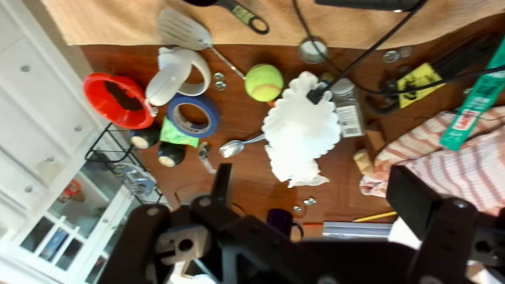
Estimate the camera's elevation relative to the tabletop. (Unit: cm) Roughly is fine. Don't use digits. Forty-two centimetres.
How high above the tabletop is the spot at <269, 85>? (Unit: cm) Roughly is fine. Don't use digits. Five centimetres.
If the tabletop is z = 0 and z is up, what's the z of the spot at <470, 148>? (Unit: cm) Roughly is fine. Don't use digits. Two centimetres.
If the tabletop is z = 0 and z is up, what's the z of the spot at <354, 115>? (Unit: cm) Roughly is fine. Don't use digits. Four centimetres.
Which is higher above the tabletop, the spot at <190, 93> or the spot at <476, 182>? The spot at <476, 182>.
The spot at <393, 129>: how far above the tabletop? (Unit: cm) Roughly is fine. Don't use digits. Zero centimetres.
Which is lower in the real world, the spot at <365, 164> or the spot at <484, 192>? The spot at <365, 164>.
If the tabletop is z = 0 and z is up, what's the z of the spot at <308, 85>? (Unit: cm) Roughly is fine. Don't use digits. Two centimetres.
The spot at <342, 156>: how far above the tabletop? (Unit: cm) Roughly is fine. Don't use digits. Zero centimetres.
